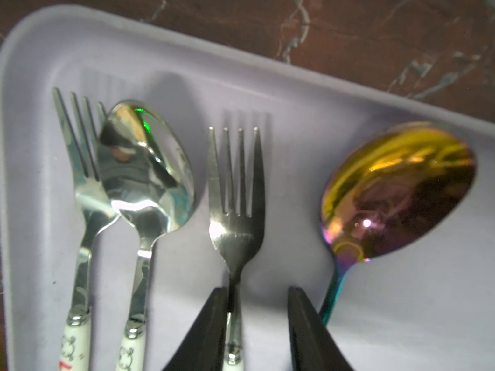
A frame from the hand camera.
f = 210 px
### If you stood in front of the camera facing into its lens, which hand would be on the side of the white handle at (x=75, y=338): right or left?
right

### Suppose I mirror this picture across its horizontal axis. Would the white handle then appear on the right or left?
left

